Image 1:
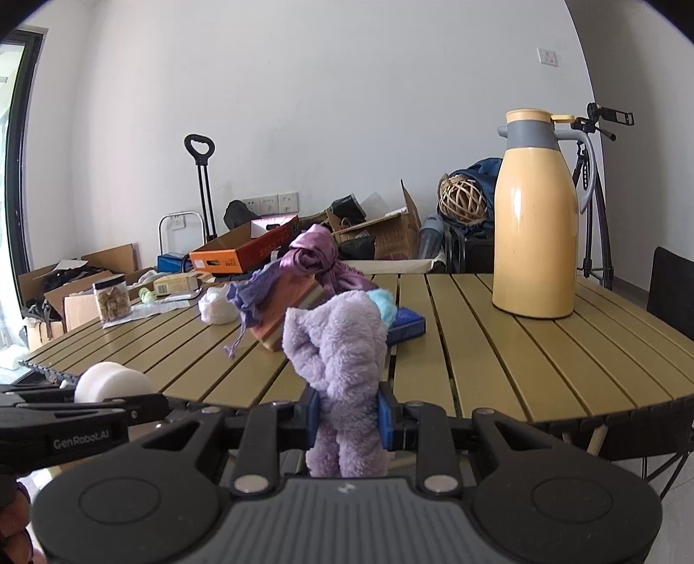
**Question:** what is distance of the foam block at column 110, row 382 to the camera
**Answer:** roughly 158 mm

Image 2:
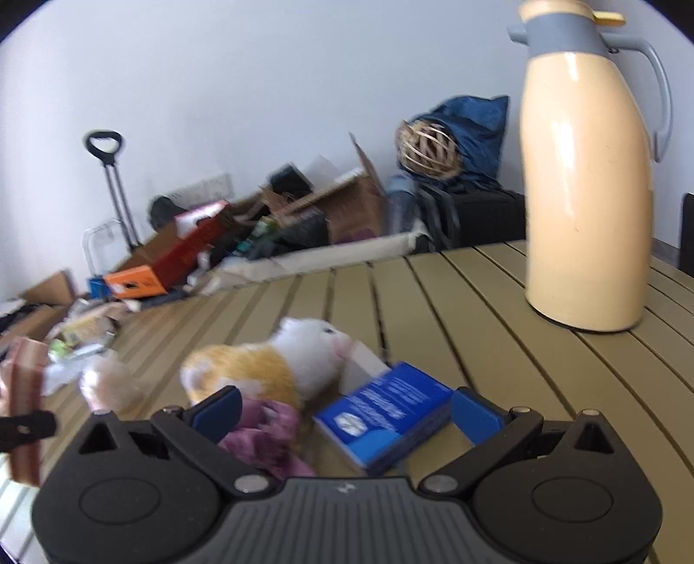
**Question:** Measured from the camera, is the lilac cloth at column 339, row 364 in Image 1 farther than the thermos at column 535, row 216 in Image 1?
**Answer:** no

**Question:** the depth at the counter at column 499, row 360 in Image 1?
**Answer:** roughly 326 mm

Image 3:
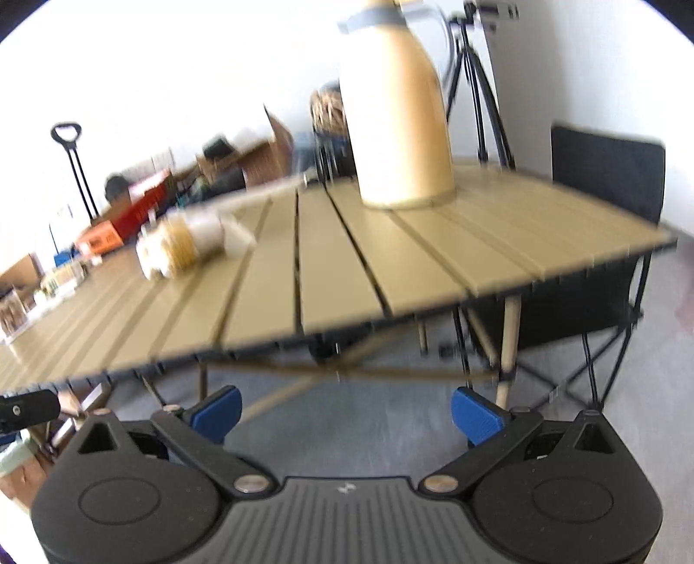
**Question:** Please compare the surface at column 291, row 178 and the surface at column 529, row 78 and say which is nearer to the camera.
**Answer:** the surface at column 291, row 178

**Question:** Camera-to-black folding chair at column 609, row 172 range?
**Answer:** roughly 405 mm

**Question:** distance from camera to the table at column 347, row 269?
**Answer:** roughly 270 mm

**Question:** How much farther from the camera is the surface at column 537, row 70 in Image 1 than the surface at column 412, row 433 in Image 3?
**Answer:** 249 mm

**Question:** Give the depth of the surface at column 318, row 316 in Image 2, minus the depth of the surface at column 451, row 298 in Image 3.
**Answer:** 181 mm

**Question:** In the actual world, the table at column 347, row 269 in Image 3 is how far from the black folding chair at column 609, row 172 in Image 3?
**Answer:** roughly 546 mm

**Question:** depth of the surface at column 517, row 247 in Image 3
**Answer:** roughly 249 mm

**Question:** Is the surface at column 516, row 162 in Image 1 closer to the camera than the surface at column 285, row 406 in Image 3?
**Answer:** yes

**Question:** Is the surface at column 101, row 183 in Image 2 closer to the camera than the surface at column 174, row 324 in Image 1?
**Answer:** no

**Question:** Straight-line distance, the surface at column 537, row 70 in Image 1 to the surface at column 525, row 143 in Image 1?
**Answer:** roughly 1152 mm

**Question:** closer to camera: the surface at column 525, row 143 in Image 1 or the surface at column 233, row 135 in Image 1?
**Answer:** the surface at column 525, row 143 in Image 1

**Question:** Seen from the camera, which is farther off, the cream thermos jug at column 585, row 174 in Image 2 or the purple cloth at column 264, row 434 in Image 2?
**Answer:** the cream thermos jug

